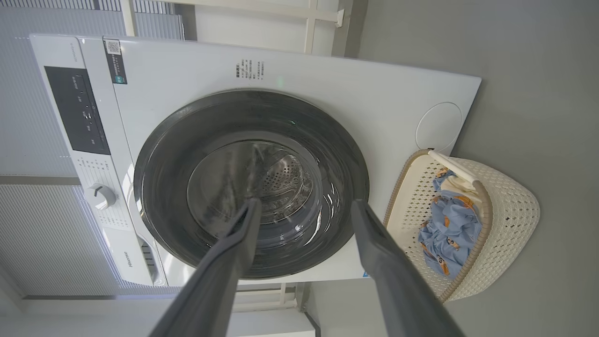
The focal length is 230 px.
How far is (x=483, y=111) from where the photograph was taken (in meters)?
0.447

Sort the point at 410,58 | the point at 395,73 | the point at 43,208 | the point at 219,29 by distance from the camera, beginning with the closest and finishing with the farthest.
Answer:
the point at 395,73, the point at 410,58, the point at 219,29, the point at 43,208

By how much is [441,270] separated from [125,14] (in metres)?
1.366

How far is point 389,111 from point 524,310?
0.407 meters

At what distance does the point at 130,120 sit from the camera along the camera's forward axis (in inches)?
15.44

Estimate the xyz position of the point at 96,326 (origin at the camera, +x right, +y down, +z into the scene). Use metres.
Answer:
(-1.173, 0.932, 1.282)

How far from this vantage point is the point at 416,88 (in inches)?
16.80

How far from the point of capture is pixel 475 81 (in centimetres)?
44.2

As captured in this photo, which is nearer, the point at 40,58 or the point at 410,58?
the point at 40,58

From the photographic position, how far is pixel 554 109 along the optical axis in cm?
32.6

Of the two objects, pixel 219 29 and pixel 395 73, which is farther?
pixel 219 29

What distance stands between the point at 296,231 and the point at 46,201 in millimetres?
1476

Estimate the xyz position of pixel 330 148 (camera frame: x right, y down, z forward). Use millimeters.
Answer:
(59, -32, 421)

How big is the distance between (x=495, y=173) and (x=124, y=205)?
2.330ft

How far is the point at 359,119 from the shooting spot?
17.35 inches

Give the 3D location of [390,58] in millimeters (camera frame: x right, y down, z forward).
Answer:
(319, -371, 789)

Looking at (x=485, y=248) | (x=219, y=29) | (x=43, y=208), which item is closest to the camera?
(x=485, y=248)

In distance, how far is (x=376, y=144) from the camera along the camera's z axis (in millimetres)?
473

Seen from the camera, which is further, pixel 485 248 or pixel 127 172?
pixel 127 172

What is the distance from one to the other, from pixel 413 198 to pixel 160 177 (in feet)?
1.744

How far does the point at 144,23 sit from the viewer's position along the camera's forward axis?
3.342 ft

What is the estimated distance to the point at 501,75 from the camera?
0.410 m

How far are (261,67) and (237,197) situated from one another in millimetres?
298
